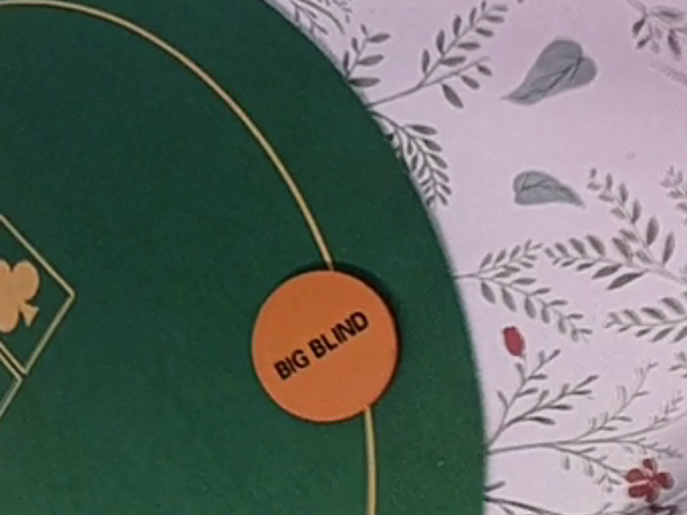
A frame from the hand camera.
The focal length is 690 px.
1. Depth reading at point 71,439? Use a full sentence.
Point 71,439 appears at a camera distance of 24.7 centimetres.
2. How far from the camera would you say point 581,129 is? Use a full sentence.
In this image, the depth of point 581,129 is roughly 21.0 centimetres.
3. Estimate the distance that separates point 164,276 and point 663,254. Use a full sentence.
The vector from point 164,276 to point 663,254 has a length of 17.0 centimetres.
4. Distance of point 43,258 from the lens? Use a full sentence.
From the viewpoint of this photo, point 43,258 is 25.7 centimetres away.
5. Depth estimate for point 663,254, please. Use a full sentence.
The depth of point 663,254 is 20.1 centimetres.
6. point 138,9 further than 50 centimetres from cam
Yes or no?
no
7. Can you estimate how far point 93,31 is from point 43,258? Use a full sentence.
distance from point 43,258 to point 93,31 is roughly 9.7 centimetres
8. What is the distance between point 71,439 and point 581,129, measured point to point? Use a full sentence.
A string stretched from point 71,439 to point 581,129 would measure 21.6 centimetres.
